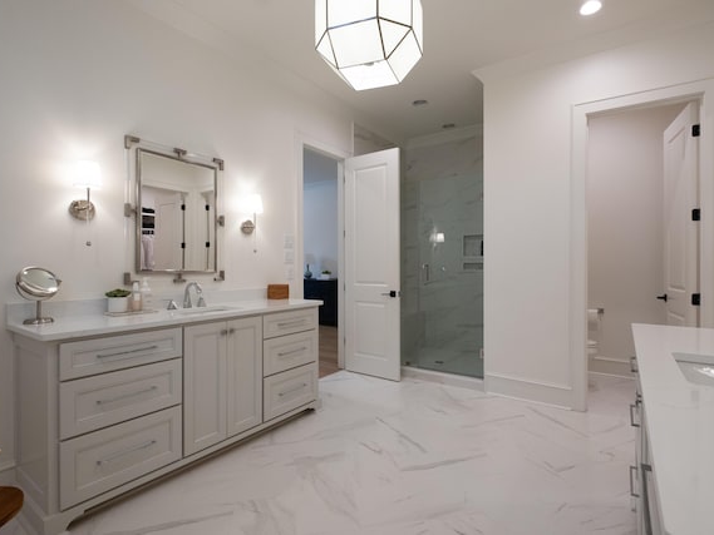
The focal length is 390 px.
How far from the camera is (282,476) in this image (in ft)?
6.81

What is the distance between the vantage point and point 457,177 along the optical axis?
4.76 meters

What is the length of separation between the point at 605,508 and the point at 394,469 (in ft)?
3.31

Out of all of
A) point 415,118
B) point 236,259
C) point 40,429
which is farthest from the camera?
point 415,118

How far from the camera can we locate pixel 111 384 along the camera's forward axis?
5.88 feet

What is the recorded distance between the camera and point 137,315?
2171 mm

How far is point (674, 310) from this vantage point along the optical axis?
3054 mm

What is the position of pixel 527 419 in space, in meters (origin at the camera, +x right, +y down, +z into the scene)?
(1.24, 1.10, 2.80)

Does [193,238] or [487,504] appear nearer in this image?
[487,504]

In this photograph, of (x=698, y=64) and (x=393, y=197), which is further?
(x=393, y=197)

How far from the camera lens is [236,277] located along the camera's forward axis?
2980 mm

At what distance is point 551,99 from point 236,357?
3022 millimetres

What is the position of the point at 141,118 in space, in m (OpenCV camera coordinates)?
(-1.33, -0.92, 2.41)

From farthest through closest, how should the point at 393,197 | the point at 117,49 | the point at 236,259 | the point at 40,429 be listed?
the point at 393,197, the point at 236,259, the point at 117,49, the point at 40,429

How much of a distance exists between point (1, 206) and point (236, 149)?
1.47 m

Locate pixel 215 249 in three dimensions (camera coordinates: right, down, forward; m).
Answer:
(-1.02, -0.13, 2.83)

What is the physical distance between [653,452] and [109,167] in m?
2.68

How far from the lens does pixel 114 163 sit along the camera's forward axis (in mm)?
2294

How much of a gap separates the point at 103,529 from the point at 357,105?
12.7 feet

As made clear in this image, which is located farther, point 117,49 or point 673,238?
point 673,238

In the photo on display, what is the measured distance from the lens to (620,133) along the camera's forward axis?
3815mm

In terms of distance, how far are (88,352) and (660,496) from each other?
6.56 feet

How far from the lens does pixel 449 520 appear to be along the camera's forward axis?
171 cm
